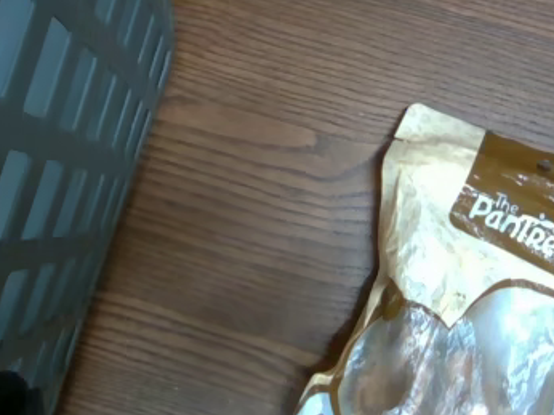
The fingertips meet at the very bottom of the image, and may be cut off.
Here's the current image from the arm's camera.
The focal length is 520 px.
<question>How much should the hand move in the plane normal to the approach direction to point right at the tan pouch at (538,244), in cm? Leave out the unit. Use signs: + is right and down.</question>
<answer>(14, 6)</answer>
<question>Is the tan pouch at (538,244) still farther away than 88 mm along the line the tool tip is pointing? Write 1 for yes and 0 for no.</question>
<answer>1</answer>
